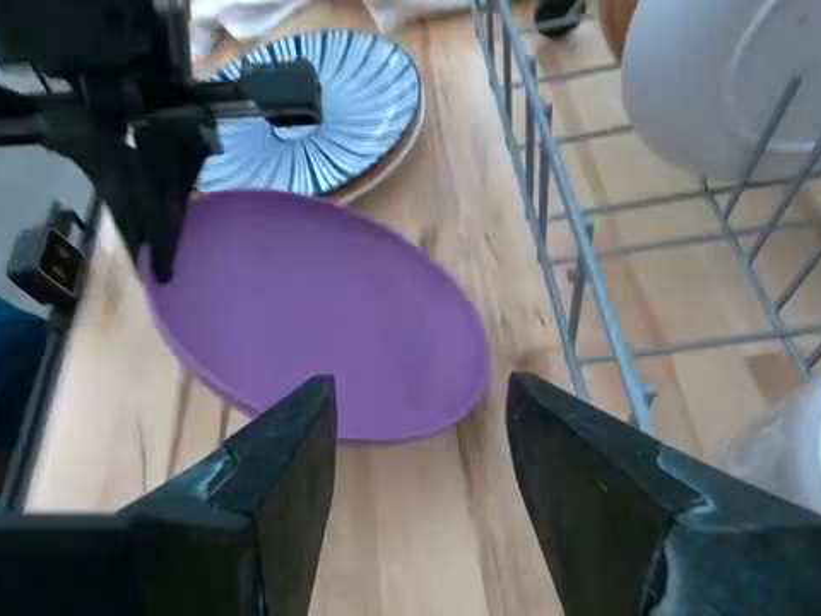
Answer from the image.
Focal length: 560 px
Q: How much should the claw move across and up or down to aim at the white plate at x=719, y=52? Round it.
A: That's 0.13 m right and 0.08 m up.
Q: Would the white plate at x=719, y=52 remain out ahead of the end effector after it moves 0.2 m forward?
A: no
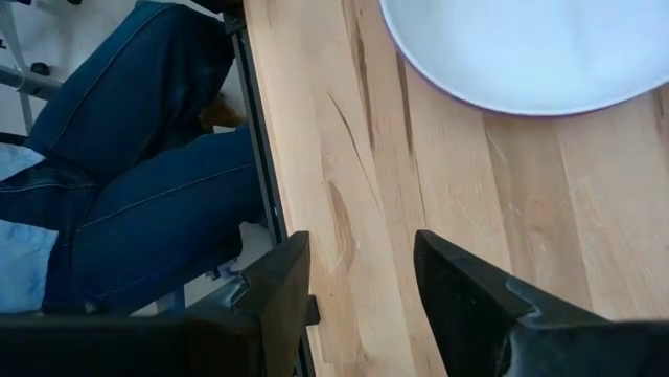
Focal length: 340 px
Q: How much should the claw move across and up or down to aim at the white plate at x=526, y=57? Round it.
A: That's 0.12 m right and 0.06 m up.
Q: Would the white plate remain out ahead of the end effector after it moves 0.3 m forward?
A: no
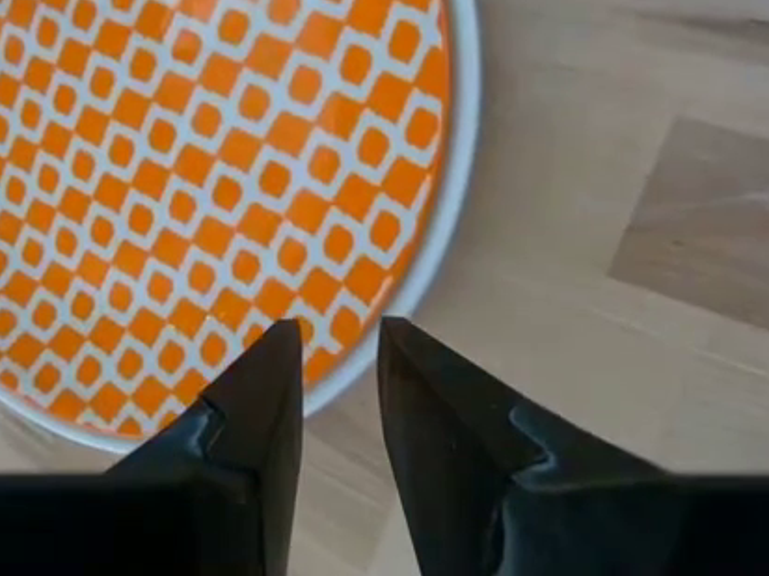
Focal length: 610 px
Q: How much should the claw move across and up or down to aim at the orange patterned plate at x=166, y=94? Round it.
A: That's 0.05 m left and 0.03 m up.
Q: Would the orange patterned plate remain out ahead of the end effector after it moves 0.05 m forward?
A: yes
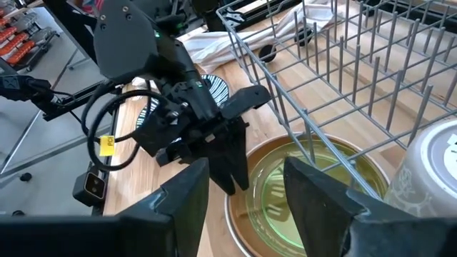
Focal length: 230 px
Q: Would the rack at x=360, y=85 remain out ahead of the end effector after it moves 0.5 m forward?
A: no
